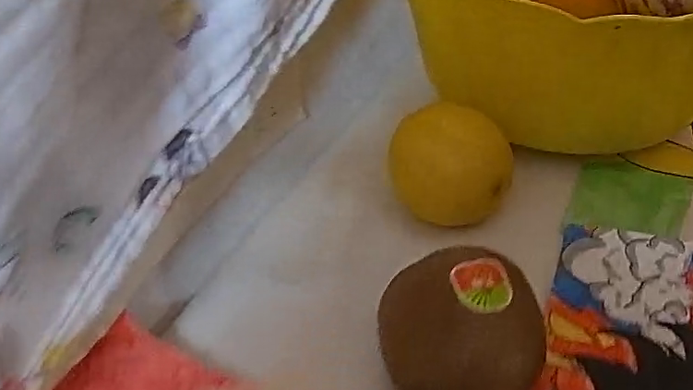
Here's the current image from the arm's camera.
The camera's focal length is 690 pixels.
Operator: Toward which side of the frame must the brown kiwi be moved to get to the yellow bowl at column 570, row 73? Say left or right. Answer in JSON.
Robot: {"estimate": "right"}
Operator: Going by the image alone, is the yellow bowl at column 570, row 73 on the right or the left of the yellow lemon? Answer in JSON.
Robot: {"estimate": "right"}
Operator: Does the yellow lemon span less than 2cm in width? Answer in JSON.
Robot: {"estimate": false}
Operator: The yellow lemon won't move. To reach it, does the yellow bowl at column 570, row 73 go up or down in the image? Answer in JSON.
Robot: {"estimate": "down"}
